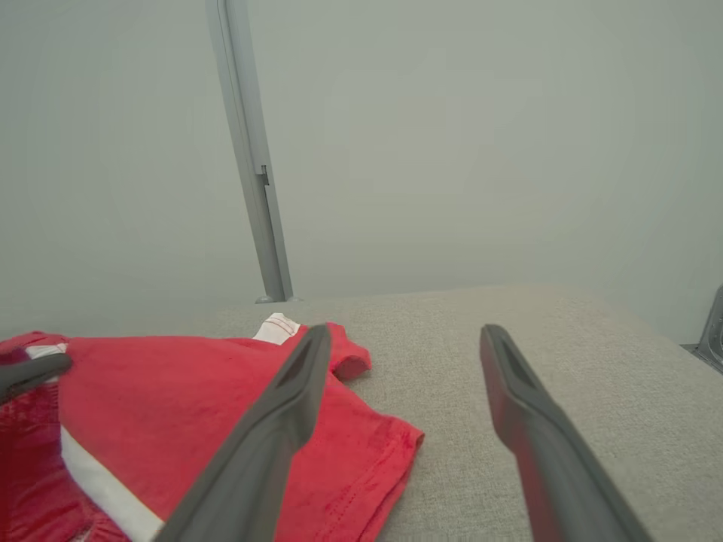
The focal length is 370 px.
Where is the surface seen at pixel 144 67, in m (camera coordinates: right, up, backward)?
(-0.356, 0.334, -0.663)

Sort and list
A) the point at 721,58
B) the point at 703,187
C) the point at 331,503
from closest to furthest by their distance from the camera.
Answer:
the point at 331,503
the point at 721,58
the point at 703,187

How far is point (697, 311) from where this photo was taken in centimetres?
79.8

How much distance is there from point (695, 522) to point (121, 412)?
316mm

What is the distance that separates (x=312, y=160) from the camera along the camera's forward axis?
2.299 feet

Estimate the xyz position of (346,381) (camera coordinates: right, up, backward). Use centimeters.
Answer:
(-1.2, -9.0, -30.1)

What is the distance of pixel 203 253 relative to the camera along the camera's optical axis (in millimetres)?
779

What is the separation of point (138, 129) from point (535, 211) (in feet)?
2.440

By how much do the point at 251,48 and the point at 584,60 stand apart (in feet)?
1.837

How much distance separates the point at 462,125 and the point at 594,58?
24.8 centimetres

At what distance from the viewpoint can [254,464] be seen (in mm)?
65

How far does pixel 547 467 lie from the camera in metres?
0.060

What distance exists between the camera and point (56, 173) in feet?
2.361

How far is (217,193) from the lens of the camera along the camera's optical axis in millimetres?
738

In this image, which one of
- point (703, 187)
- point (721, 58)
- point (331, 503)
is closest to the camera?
point (331, 503)

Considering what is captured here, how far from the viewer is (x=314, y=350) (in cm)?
9.5

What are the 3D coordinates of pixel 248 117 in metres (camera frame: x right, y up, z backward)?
(-0.193, 0.264, -0.685)

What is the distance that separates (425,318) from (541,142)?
477 mm

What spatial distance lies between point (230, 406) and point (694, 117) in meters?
0.897

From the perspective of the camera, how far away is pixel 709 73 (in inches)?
24.22

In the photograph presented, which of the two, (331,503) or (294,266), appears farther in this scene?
(294,266)

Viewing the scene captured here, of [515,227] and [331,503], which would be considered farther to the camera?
[515,227]
